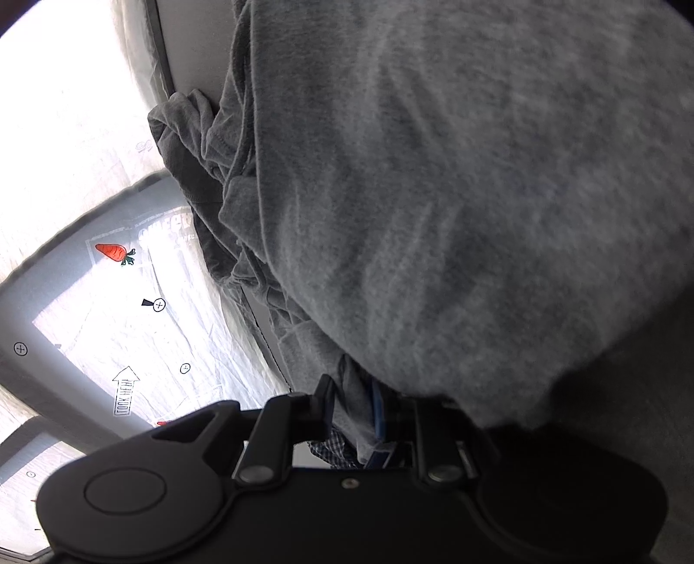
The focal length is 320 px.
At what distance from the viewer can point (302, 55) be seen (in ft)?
0.225

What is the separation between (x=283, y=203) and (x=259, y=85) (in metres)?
0.044

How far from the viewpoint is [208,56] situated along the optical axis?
0.175m

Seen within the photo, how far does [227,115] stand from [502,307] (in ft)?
0.599

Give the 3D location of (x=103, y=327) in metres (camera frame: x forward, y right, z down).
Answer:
(0.432, -0.433, 0.045)

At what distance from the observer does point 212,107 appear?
0.720ft

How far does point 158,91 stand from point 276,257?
1.232 feet

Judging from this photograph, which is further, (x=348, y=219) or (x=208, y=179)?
(x=208, y=179)

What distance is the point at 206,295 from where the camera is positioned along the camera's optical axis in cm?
59.4

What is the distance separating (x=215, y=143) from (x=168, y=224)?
35.1 centimetres

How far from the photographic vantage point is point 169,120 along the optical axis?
20.7cm

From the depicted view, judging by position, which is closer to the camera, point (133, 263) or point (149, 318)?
point (133, 263)

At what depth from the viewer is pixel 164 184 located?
38.9 cm

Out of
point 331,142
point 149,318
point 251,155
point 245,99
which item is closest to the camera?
point 331,142

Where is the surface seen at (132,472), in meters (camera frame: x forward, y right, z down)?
(0.047, -0.045, 0.035)

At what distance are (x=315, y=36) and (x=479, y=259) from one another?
2.90 inches

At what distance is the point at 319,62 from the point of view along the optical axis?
6.9cm

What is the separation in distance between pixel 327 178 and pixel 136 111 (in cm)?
40.2

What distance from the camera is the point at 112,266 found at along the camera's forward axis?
1.313 feet

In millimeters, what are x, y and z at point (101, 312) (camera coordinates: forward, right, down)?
(419, -422, 18)

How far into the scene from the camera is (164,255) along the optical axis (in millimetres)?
469

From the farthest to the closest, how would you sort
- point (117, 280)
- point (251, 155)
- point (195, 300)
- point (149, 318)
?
point (195, 300) > point (149, 318) > point (117, 280) > point (251, 155)

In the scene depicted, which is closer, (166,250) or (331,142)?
(331,142)
